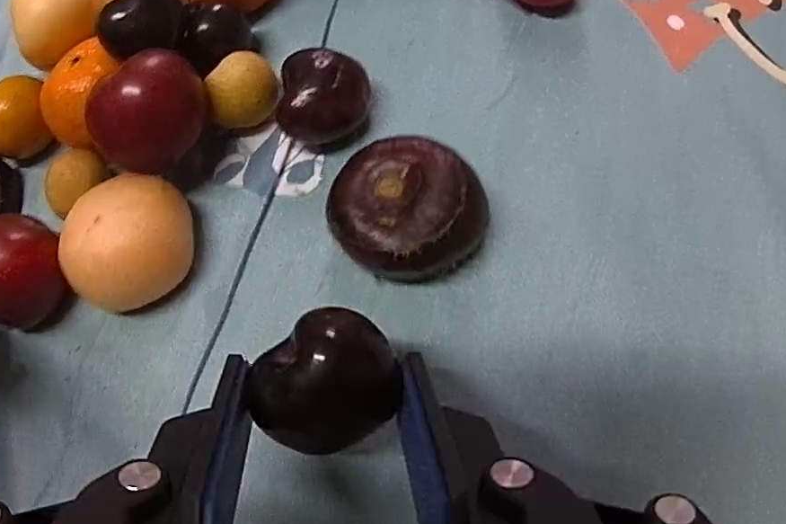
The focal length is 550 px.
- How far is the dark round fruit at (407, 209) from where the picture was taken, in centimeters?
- 14.0 cm
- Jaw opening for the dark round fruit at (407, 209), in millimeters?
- 39 mm
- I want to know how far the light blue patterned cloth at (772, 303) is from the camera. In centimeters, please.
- 11.8 cm
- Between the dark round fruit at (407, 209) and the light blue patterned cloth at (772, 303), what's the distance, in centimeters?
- 11.0 cm
